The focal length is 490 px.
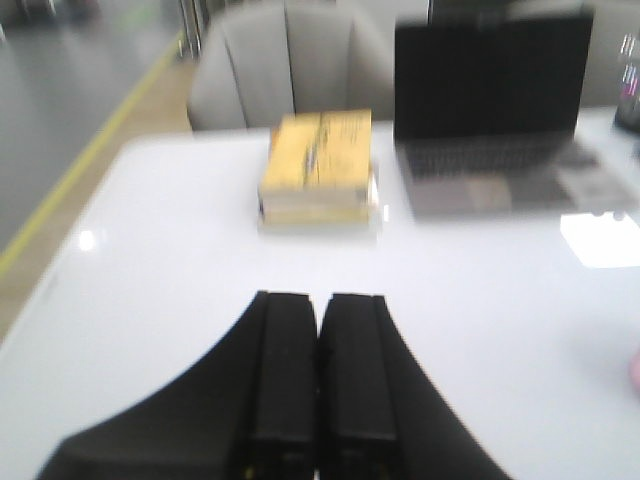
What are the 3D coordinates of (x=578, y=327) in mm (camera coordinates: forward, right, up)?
(509, 265, -113)

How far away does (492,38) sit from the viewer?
0.741 metres

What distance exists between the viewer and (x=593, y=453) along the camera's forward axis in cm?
40.6

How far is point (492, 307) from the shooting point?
1.757 ft

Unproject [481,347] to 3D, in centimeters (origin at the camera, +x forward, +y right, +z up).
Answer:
(49.5, 16.1, -13.0)

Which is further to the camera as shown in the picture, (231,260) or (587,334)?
(231,260)

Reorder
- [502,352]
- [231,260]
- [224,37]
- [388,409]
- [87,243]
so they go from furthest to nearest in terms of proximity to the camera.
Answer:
1. [224,37]
2. [87,243]
3. [231,260]
4. [502,352]
5. [388,409]

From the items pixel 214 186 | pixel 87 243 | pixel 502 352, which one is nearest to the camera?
pixel 502 352

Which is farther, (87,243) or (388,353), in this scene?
(87,243)

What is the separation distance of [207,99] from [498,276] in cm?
71.1

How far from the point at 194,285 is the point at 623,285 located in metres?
0.489

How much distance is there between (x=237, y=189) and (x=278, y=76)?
47.5cm

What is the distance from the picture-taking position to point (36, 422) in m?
0.454

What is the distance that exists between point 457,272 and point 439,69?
345 mm

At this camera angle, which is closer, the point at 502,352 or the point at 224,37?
the point at 502,352

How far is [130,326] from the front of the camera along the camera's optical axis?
54.3cm

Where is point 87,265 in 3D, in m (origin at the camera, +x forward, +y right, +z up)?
(0.627, -0.296, -0.061)

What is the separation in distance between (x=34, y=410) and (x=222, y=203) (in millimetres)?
349

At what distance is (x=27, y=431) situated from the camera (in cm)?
44.7

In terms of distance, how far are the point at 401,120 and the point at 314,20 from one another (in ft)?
1.386

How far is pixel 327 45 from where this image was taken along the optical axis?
1099 millimetres

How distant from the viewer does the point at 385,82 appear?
1046 millimetres

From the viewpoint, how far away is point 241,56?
3.533 ft
